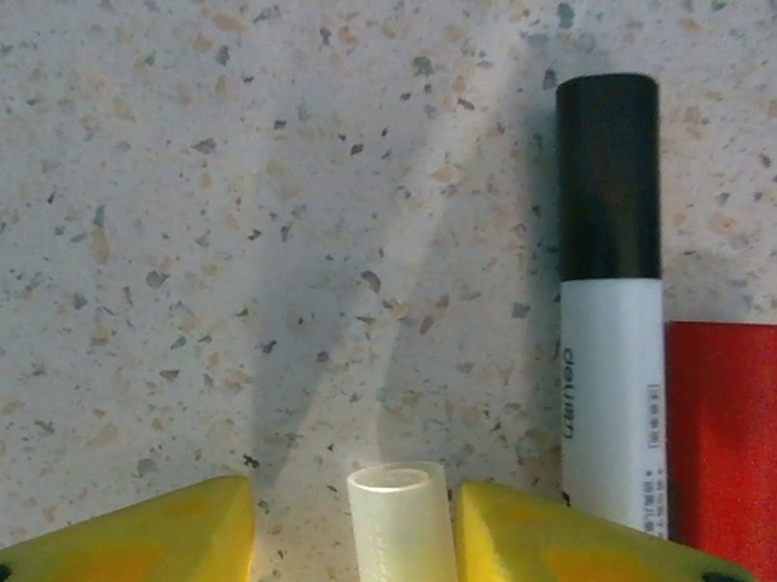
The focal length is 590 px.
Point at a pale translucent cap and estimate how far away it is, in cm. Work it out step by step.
Location: (398, 500)
Edge pixels: (360, 569), (455, 556)
Size in the image = √((455 - 360)² + (569 - 556)²) = 96 px
Real size ≈ 1.5 cm
Distance = focal length · real size / size in the image = 590 · 1.5 / 96 = 9.2 cm
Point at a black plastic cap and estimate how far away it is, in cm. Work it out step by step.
Location: (608, 166)
Edge pixels: (607, 75), (610, 277)
Size in the image = √((610 - 607)² + (277 - 75)²) = 202 px
Real size ≈ 3.0 cm
Distance = focal length · real size / size in the image = 590 · 3.0 / 202 = 8.8 cm
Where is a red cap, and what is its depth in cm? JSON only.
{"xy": [731, 371], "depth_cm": 8.7}
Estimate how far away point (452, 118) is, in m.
0.099
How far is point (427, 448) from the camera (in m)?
0.098
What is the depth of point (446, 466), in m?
0.098
